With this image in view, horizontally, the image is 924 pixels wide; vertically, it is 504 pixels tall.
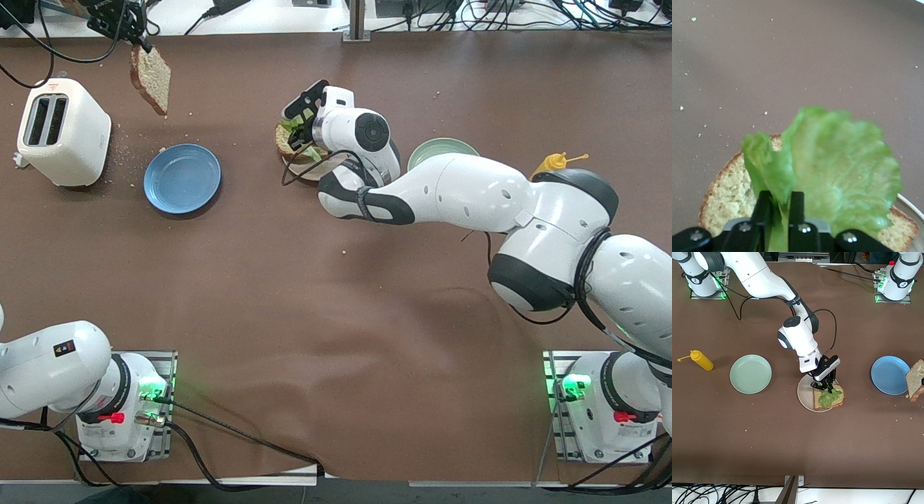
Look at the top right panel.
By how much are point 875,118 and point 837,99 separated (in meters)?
0.05

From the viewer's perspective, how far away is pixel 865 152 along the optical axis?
171 millimetres

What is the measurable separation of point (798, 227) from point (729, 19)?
14.05 inches

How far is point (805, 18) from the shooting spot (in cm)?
40.1

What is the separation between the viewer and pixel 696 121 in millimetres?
295

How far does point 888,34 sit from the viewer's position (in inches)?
15.00

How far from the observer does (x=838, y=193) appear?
6.37 inches

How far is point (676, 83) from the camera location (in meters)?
0.33

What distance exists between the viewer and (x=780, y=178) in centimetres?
15.7

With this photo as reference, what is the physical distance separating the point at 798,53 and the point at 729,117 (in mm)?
128

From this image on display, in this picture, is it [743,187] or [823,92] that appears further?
[823,92]

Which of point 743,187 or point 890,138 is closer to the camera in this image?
point 743,187

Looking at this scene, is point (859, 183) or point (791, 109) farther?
point (791, 109)

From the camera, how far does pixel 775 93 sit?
12.52 inches

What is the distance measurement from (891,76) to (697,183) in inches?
9.87

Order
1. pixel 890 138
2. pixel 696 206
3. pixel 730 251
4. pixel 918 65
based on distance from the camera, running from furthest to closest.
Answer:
pixel 918 65 > pixel 890 138 > pixel 696 206 > pixel 730 251

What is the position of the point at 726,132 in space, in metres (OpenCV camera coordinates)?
(-0.075, 0.007, 0.288)

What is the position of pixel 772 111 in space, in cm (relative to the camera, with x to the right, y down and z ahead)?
(-2.8, -1.7, 30.4)

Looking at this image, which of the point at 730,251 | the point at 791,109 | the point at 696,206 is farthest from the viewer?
the point at 791,109

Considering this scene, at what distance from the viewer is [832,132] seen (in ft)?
0.56

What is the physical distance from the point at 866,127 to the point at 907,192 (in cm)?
11.6

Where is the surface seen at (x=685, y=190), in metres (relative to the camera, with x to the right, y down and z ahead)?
(-0.103, 0.058, 0.253)

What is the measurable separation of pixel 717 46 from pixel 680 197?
206 millimetres
